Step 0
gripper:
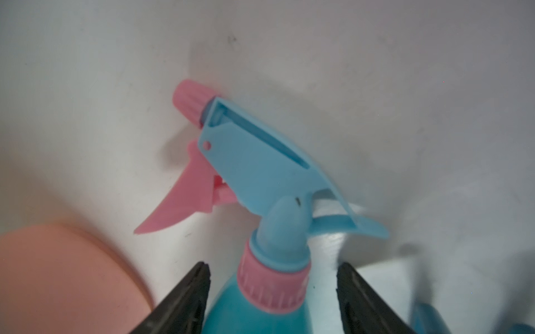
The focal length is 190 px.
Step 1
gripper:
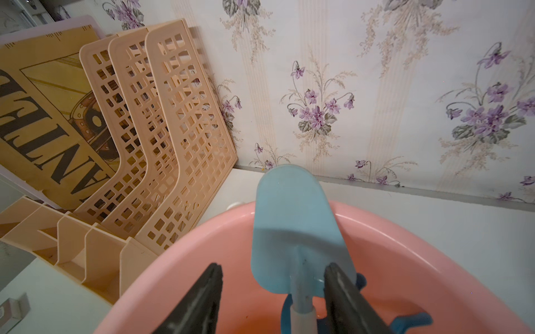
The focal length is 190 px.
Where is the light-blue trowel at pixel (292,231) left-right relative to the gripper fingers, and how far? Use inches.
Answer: 0.6 in to the right
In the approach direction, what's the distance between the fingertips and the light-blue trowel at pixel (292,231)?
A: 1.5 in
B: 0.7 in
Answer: A
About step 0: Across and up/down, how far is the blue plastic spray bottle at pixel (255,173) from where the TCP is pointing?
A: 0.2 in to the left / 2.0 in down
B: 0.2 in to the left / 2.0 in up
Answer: B
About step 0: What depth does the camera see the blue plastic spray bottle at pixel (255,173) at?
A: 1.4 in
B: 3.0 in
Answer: B
